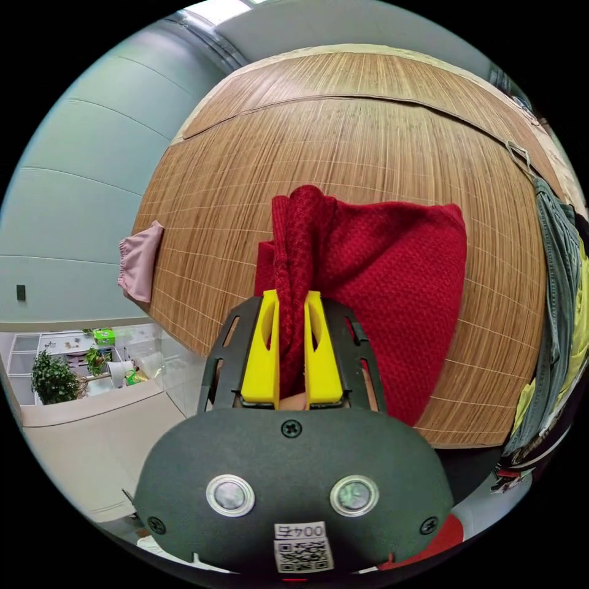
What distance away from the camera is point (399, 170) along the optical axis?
0.235 meters

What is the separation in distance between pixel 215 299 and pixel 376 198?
0.392 m

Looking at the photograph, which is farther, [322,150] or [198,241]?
[198,241]

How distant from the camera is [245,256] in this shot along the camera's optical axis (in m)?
0.343

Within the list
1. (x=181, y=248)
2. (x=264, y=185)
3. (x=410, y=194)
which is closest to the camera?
(x=410, y=194)

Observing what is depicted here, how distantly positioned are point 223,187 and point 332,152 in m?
0.286

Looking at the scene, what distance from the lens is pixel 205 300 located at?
0.384m

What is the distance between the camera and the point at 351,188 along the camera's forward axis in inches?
10.58

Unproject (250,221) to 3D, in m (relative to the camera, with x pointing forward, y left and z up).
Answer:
(0.341, 0.099, 0.166)

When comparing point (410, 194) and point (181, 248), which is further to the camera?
point (181, 248)

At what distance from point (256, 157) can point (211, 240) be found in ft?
0.794

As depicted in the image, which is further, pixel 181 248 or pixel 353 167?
pixel 181 248

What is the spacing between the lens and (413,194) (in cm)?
22.9

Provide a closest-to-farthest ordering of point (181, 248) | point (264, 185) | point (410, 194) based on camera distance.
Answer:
1. point (410, 194)
2. point (264, 185)
3. point (181, 248)

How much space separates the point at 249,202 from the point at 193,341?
37.5 cm

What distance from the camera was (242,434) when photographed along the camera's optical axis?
0.140 feet

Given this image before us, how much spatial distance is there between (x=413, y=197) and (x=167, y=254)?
67.3cm

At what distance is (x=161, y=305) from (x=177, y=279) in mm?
130

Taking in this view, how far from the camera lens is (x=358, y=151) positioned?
26.0 centimetres

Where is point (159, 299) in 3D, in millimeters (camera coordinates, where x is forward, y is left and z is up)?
(472, 463, -5)

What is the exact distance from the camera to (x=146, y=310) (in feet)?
1.673

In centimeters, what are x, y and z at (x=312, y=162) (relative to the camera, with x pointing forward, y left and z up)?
(29.3, -3.6, 28.6)

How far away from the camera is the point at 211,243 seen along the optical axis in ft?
1.250
